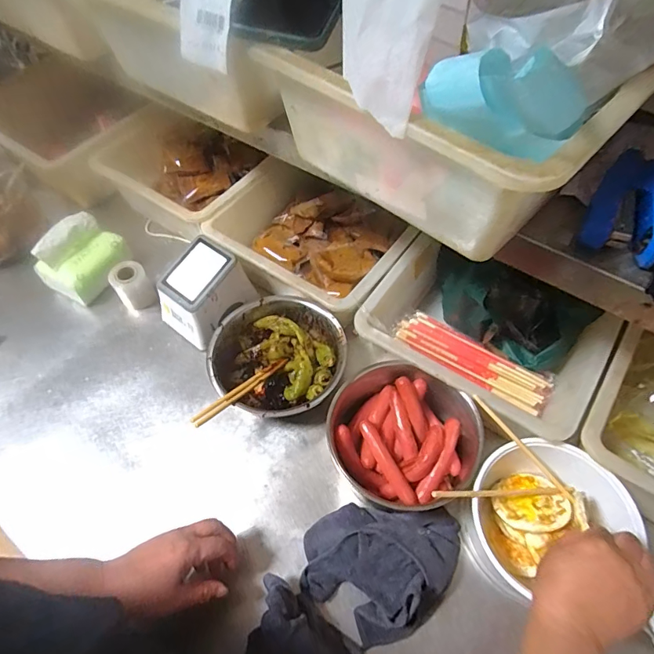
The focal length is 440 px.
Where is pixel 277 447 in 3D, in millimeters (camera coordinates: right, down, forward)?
(-65, 160, 590)

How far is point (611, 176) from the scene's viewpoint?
0.385m

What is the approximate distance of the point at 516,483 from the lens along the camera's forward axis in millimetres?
521

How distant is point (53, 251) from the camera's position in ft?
2.238

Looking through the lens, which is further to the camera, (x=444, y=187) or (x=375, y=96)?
(x=444, y=187)

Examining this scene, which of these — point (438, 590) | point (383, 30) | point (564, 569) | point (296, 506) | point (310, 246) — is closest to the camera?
point (383, 30)

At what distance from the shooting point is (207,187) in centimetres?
80.6

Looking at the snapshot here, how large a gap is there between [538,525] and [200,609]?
1.285 ft

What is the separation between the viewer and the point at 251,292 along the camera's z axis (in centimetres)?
66.8

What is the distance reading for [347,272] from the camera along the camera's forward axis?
0.655 m

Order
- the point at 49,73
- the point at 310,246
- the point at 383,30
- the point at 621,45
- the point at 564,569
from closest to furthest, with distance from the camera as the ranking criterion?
the point at 383,30 < the point at 621,45 < the point at 564,569 < the point at 310,246 < the point at 49,73

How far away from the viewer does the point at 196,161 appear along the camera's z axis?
84.9 centimetres

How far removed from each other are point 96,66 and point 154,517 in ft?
1.951

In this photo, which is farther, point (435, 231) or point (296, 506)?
point (296, 506)

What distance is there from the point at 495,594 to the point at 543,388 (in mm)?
255

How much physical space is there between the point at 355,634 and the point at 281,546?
0.120 meters

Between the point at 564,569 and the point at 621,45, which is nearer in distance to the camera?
the point at 621,45

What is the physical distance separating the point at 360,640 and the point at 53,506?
1.323 ft

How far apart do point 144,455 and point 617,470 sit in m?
0.559

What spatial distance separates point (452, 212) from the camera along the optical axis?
0.352 meters

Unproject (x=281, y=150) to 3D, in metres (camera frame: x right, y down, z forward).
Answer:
(-0.052, -0.199, 0.499)

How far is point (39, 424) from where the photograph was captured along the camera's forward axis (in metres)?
0.620

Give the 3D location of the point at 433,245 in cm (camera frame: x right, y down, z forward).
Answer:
(15.6, -11.9, 65.2)
